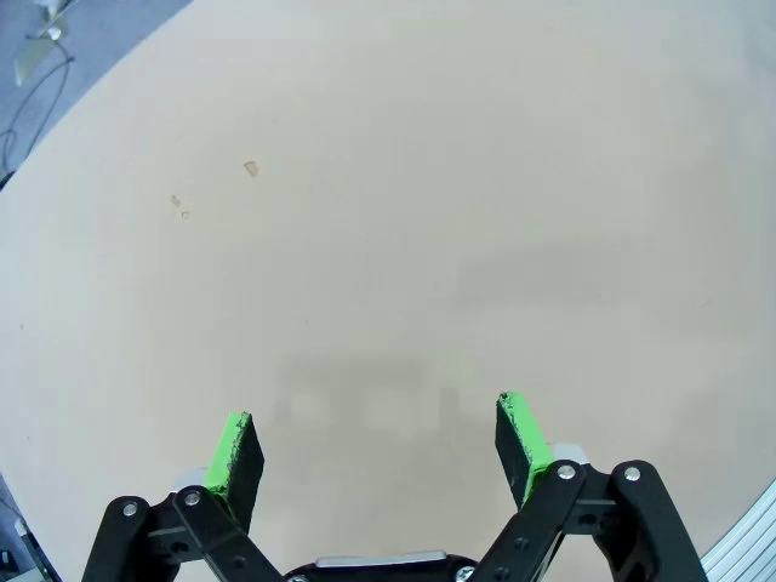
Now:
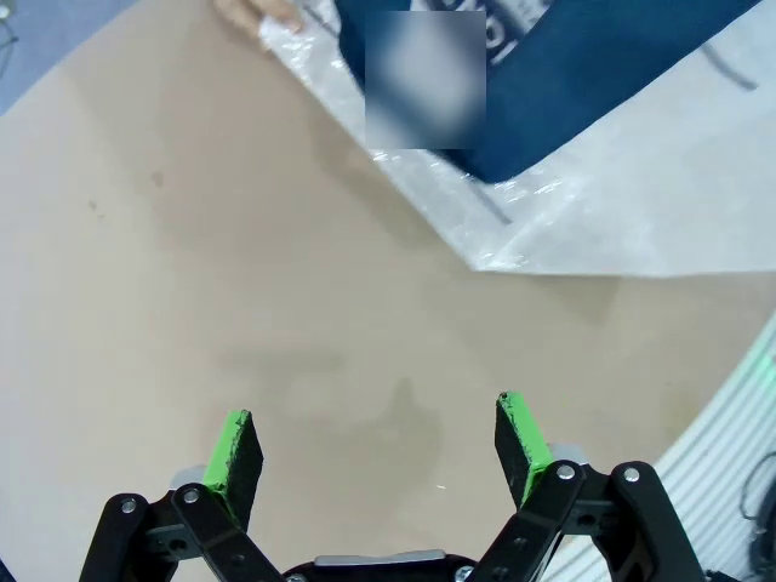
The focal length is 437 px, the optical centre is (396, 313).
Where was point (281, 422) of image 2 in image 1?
[402, 435]
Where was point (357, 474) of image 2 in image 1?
[486, 493]
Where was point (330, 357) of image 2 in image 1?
[459, 359]
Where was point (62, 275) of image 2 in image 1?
[140, 273]
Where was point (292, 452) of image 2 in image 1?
[414, 470]
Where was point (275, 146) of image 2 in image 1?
[385, 125]
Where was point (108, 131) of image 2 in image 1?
[189, 116]
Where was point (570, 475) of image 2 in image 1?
on the gripper
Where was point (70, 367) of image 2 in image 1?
[150, 375]
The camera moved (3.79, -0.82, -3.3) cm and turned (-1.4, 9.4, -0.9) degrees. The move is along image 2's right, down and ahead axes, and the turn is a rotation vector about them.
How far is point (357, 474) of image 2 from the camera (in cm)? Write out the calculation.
Same point in image 1: (486, 493)
Lens distortion: too large to triangulate
Estimated depth: about 28.0 cm
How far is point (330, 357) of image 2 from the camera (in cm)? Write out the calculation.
Same point in image 1: (459, 359)
Lens distortion: small
Corrected for the turn = (459, 359) rotated by (1.4, -9.4, 0.9) degrees = (386, 348)
Disparity in x = 386 - 330 = 56 px
Pixels from centre = 386 - 396 = -10 px
Depth = (focal length * move right - pixels from centre * move ahead) / disparity = (437 * 3.79 - (-10) * (-3.3)) / 56 = (1656.23 - 33) / 56 = 1623.23 / 56 = 29.0 cm
